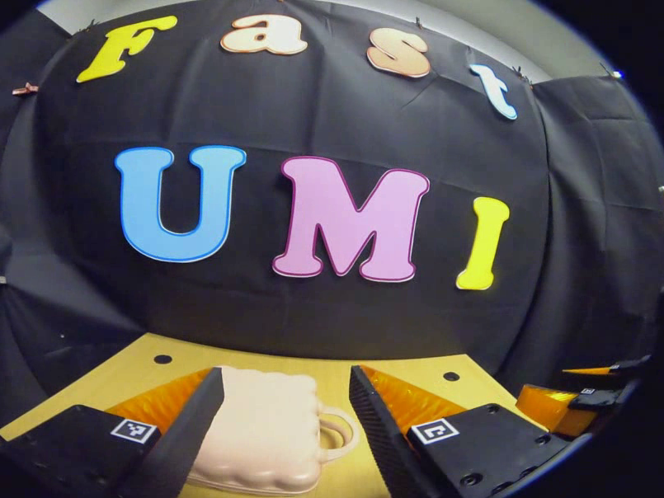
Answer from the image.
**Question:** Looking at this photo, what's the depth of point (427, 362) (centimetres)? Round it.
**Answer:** I'd say 75 centimetres.

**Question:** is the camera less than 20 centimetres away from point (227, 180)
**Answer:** No

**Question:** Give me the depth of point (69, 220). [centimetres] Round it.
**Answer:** Approximately 46 centimetres.

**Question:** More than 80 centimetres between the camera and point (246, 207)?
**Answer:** No

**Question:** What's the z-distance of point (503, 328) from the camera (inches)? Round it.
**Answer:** It's about 30 inches away.

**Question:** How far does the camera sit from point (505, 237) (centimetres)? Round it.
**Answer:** Estimated at 68 centimetres.

